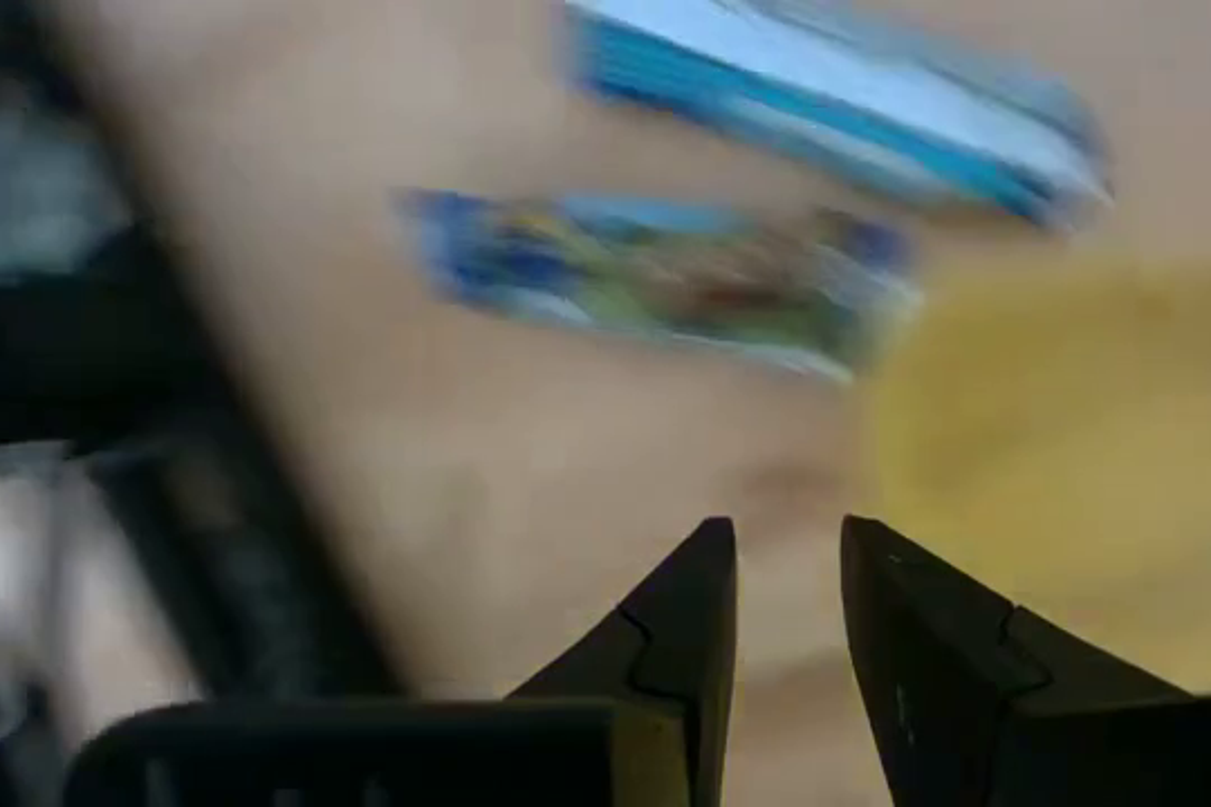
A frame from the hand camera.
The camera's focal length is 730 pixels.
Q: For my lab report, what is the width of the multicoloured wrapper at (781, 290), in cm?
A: It measures about 3.8 centimeters.
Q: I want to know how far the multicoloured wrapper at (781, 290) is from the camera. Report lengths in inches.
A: Depth: 7.7 inches.
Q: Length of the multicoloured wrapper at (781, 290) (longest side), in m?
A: Somewhere around 0.149 meters.
